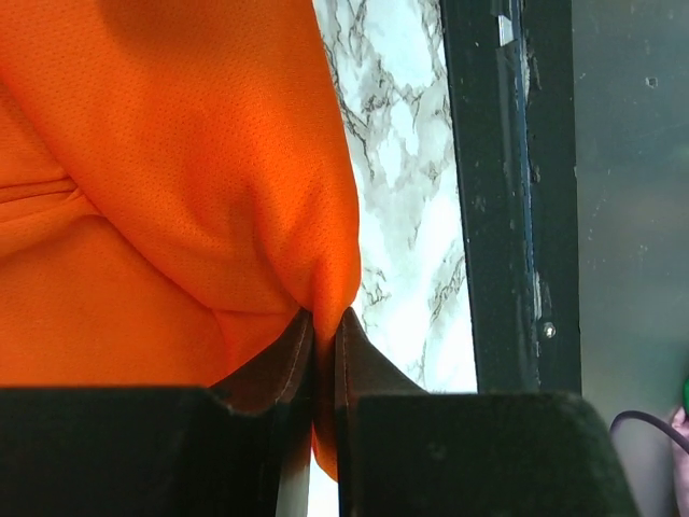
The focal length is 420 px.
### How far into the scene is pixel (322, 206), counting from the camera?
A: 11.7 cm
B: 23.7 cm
A

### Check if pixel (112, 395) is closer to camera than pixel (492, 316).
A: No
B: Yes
B

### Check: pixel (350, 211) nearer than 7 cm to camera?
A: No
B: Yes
A

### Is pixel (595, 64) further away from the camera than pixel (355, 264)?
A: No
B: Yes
B

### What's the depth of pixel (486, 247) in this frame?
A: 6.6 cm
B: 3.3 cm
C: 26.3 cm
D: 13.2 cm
C

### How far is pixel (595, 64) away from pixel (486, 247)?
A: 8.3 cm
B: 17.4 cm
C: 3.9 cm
B

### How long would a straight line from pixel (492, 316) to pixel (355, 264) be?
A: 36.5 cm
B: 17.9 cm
B

